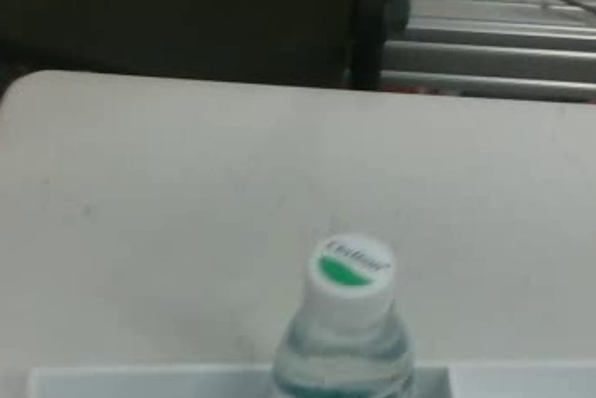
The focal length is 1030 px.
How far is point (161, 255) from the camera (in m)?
0.634
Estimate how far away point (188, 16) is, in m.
0.803
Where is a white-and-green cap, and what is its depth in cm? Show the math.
Location: (352, 269)
Opposite edges: (349, 234), (349, 325)
Size in pixels = 325 - 234 = 91 px
True size ≈ 3.3 cm
Distance = focal length × true size / size in pixels = 1030 × 3.3 / 91 = 37.4 cm
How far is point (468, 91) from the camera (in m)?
0.869
